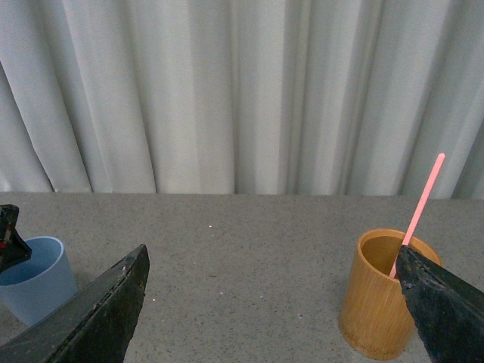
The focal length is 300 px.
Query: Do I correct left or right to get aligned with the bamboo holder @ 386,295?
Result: right
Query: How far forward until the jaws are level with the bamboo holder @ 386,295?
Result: 0.124 metres
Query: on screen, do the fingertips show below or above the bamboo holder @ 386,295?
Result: above
